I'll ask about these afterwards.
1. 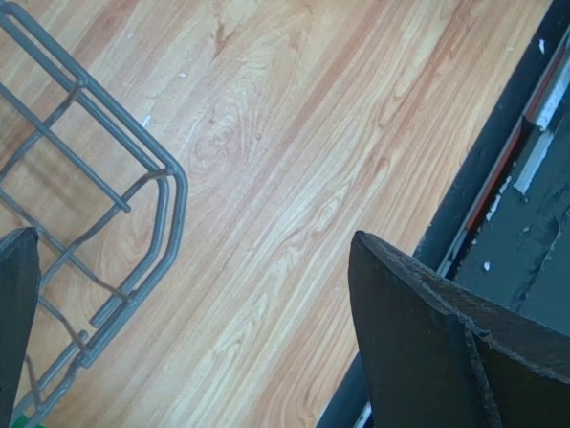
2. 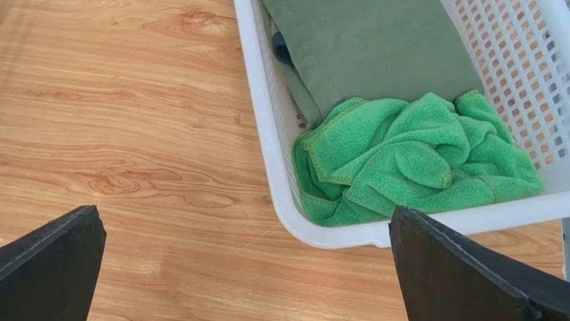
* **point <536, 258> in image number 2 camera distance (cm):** 45
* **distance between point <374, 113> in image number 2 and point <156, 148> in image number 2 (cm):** 20
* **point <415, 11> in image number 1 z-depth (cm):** 47
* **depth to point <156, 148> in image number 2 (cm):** 46
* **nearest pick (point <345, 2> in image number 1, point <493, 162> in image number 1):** point <345, 2> in image number 1
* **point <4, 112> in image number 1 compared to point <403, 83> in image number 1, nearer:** point <4, 112> in image number 1
